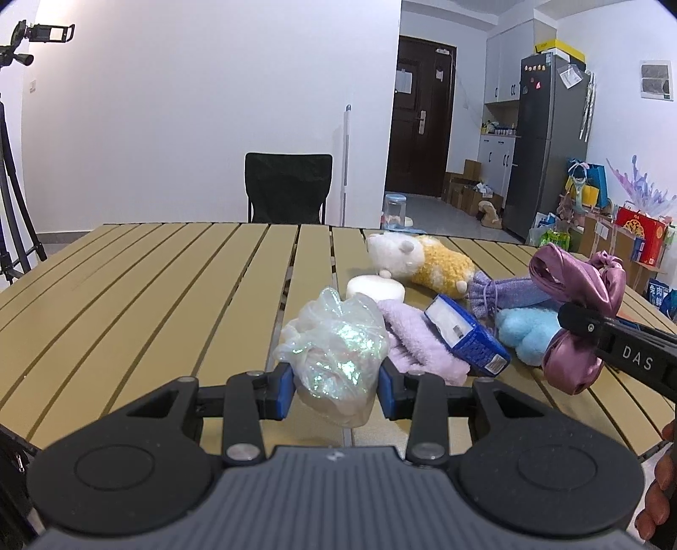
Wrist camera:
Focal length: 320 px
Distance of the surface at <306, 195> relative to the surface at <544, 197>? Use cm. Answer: The vector from the surface at <544, 197> to the surface at <306, 195> has a length of 219.0 cm.
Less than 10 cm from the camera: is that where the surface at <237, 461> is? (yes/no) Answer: Yes
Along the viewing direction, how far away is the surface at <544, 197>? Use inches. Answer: From the lens, the surface at <544, 197> is about 88.5 in away.
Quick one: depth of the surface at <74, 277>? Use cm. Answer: The range from the camera to the surface at <74, 277> is 35.2 cm.
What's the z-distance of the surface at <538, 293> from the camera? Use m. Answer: The surface at <538, 293> lies at roughly 0.279 m from the camera.
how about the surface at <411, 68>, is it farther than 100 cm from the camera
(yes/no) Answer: Yes
